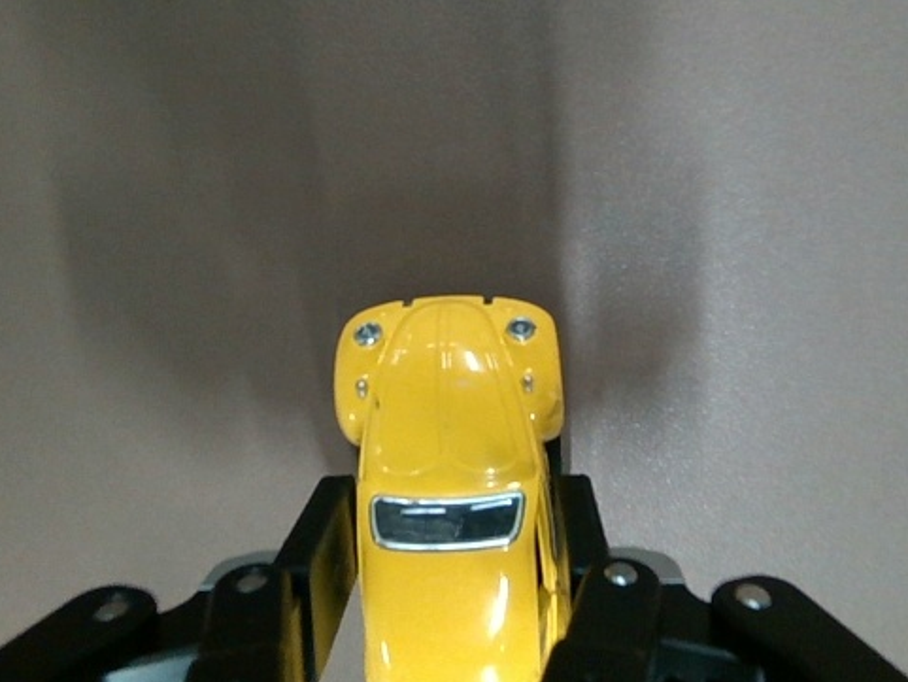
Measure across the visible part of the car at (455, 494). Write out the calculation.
Physical span ≈ 3.6 cm
Edge pixels: (357, 498), (551, 492)
Apparent span = sqrt((551 - 357)^2 + (498 - 492)^2) = 194 px
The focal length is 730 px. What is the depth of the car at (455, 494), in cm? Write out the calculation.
Distance from the camera = focal length * physical span / apparent span = 730 * 3.6 / 194 = 13.5 cm
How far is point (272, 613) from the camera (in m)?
0.106
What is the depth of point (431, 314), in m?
0.143
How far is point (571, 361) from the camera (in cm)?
16.6
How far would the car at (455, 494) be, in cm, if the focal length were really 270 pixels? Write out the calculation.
Distance from the camera = focal length * physical span / apparent span = 270 * 3.6 / 194 = 5.0 cm
